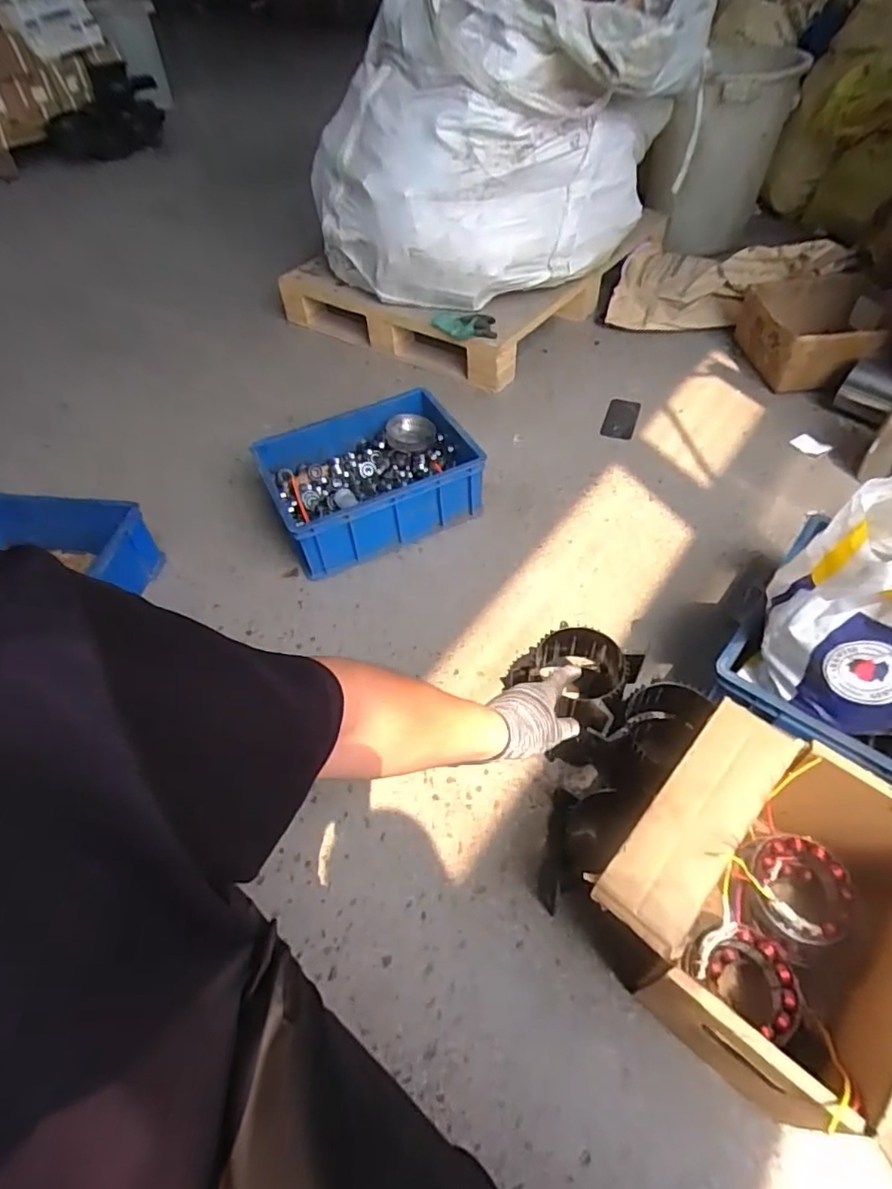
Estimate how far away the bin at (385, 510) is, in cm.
122.7
